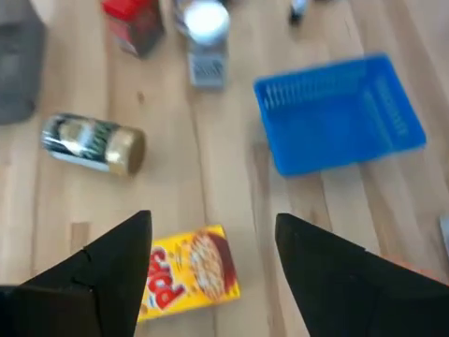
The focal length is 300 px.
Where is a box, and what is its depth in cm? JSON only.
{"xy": [191, 284], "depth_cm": 28.7}
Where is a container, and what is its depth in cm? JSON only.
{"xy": [89, 141], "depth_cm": 31.4}
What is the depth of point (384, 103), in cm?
32.8
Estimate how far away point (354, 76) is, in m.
0.343
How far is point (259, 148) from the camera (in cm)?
35.5
